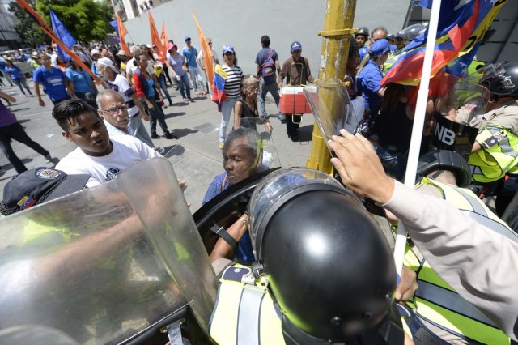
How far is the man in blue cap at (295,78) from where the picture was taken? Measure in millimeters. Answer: 3968 mm
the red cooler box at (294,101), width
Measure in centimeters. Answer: 44.6 cm
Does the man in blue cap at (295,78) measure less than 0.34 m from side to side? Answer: no
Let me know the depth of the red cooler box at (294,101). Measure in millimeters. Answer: 3373 mm
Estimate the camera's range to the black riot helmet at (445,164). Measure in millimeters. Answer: 1259 mm
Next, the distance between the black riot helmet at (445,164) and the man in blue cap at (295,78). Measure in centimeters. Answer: 301.3 cm
